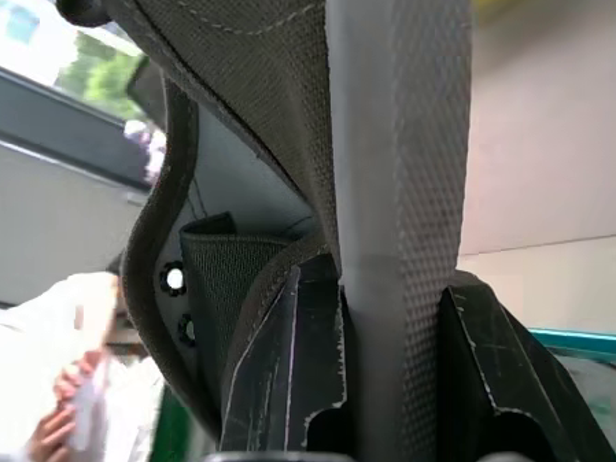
Question: Taking depth into account, what's the distance between the spot at column 361, row 262 and the spot at column 550, row 47? A rough figure will do.
Answer: 13 in

Question: Less than 4 in from the camera: is that where the spot at column 373, row 305 is?
Answer: yes

Question: What is the direct line distance between the spot at column 159, row 34 and the spot at column 373, row 305? A rough figure will do.
Answer: 2 in

Question: Which sits further from the lens, the spot at column 191, row 122 or the spot at column 358, row 273?
Answer: the spot at column 191, row 122

Question: What's the camera depth reading for the spot at column 398, row 311? A rough figure will do.
Answer: 3 in

Question: What's the depth of the spot at column 361, row 262 in this frame? A rough figure will do.
Answer: 3 in

Question: Camera-to-spot at column 159, row 34 range? A rough figure will do.
Answer: 3 in

